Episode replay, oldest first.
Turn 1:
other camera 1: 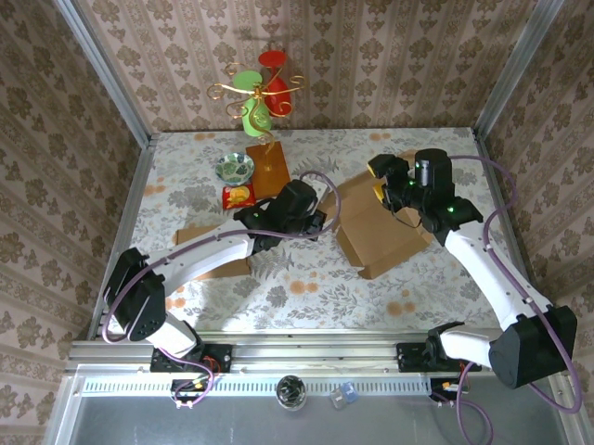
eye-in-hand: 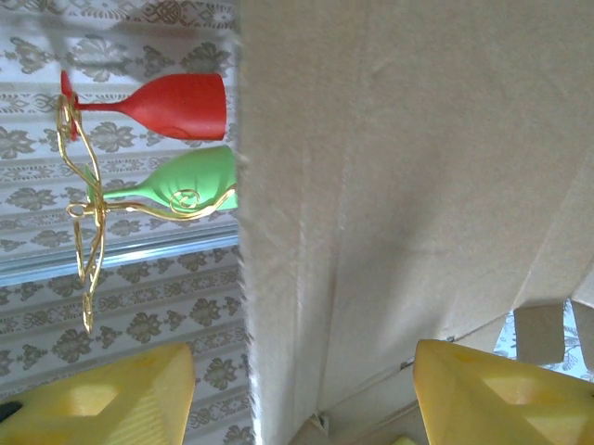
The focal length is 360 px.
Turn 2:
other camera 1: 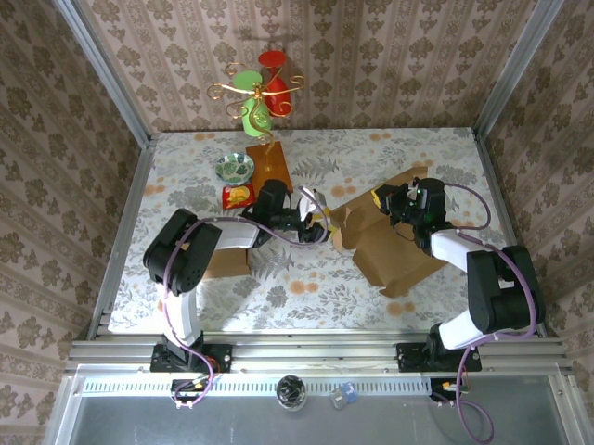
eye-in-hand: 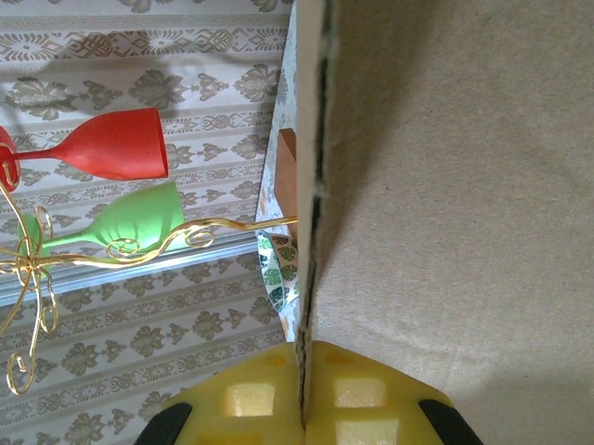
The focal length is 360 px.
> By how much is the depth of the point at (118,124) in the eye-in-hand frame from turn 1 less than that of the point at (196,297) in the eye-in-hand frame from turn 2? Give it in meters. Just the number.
0.327
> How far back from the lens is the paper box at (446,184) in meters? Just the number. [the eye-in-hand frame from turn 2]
0.133
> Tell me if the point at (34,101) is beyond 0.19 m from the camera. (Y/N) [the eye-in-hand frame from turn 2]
Y
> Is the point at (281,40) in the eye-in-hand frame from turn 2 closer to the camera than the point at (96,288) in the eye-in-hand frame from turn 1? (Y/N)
Y
